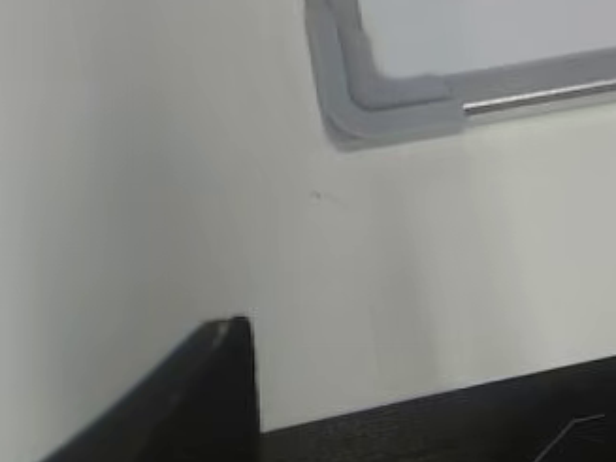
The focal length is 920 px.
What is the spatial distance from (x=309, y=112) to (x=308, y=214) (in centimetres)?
3.6

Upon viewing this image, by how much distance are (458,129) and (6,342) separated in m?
0.164

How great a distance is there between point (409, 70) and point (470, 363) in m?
0.102

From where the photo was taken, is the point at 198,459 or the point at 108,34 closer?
the point at 198,459

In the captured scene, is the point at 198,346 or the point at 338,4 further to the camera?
the point at 338,4

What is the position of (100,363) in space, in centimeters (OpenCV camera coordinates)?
(-6.6, 4.2, 31.8)

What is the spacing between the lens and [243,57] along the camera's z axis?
328 millimetres

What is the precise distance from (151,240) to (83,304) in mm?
29

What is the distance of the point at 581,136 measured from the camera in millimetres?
316

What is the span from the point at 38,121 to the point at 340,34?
0.107 meters

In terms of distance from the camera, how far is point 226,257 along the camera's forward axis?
12.59 inches

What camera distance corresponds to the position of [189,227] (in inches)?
12.67

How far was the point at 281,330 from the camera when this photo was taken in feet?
1.034

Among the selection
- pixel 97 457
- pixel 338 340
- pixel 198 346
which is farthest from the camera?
pixel 338 340

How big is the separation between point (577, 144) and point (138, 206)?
0.501ft

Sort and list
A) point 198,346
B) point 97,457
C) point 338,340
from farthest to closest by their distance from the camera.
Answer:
point 338,340
point 198,346
point 97,457

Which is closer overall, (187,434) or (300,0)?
(187,434)

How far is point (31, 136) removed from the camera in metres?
0.330

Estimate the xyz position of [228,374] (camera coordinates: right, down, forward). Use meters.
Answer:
(-0.009, 0.016, 0.109)

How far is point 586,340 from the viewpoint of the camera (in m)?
0.308

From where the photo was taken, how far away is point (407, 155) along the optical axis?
1.050ft

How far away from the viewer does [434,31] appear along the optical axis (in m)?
0.320

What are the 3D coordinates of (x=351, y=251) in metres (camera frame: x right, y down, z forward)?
(0.015, 0.007, 0.317)
